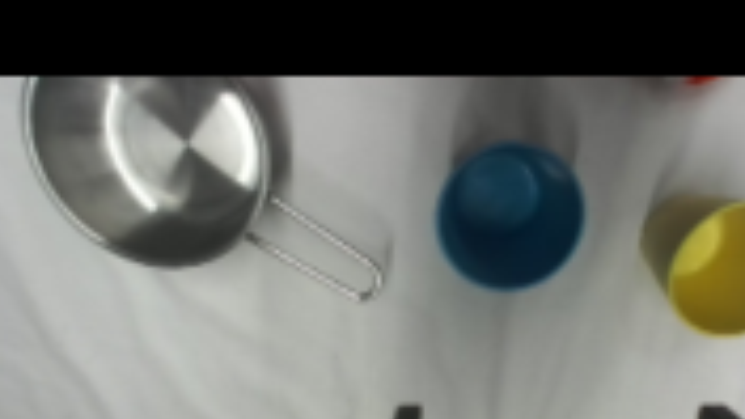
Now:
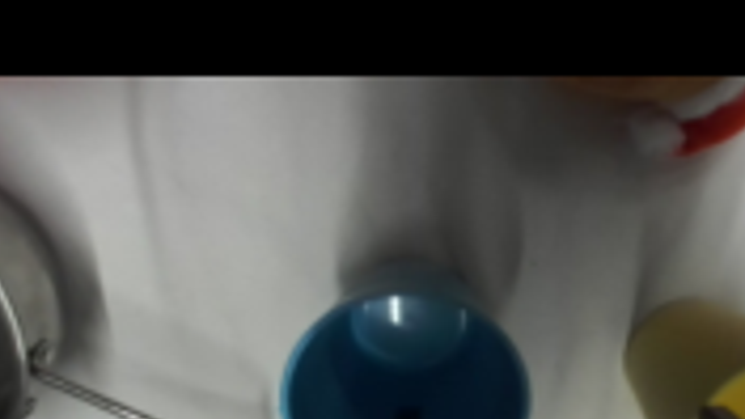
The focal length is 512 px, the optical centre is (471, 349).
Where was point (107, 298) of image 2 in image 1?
[297, 162]
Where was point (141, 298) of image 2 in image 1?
[319, 163]
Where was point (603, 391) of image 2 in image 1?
[624, 258]
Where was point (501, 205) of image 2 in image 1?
[567, 113]
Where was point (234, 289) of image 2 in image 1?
[381, 162]
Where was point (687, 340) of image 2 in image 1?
[685, 208]
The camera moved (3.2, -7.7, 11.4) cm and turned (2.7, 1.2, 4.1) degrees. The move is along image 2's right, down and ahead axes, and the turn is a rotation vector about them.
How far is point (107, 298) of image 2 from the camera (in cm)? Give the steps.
In image 1: (297, 162)
Lens distortion: small
Without the rotation = (297, 162) rotated by (-2.7, -1.2, -4.1) degrees = (276, 201)
Disparity in x = 276 − 107 = 169 px
Pixels from centre = 276 − 471 = -195 px
Depth = (focal length × move right − pixels from centre × move ahead) ÷ disparity = (512 × 3.2 − (-195) × 11.4) ÷ 169 = (1638.4 − (-2223)) ÷ 169 = 3861.4 ÷ 169 = 22.8 cm
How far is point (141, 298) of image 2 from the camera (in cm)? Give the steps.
In image 1: (319, 163)
Lens distortion: small
Without the rotation = (319, 163) rotated by (-2.7, -1.2, -4.1) degrees = (298, 200)
Disparity in x = 298 − 141 = 157 px
Pixels from centre = 298 − 471 = -173 px
Depth = (focal length × move right − pixels from centre × move ahead) ÷ disparity = (512 × 3.2 − (-173) × 11.4) ÷ 157 = (1638.4 − (-1972.2)) ÷ 157 = 3610.6 ÷ 157 = 23.0 cm
